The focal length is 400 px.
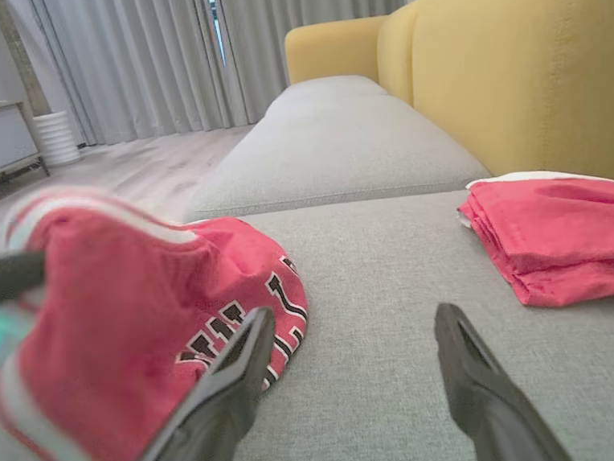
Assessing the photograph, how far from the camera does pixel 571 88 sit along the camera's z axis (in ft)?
1.744

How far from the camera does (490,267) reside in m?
0.291

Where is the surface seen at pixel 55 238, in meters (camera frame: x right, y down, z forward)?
(-0.085, 0.003, 0.143)

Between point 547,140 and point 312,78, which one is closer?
point 547,140

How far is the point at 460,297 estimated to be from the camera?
0.262 metres

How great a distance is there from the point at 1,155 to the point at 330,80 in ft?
6.667

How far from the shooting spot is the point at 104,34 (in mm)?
3638

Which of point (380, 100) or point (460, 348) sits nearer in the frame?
point (460, 348)

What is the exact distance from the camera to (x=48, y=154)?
3123mm

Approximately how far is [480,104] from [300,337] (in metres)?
0.694

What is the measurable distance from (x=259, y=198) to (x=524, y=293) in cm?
48.6

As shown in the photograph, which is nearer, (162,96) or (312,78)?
(312,78)

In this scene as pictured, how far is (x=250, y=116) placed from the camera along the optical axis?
3794 mm

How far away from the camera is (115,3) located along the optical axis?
3543 millimetres

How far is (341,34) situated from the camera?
2665 mm

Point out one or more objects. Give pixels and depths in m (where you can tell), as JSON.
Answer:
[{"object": "yellow backrest", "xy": [557, 62], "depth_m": 0.533}, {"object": "garment", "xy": [140, 303]}]

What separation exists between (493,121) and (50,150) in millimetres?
3297

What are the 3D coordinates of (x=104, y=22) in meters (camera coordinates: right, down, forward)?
(-1.630, -1.676, 3.601)
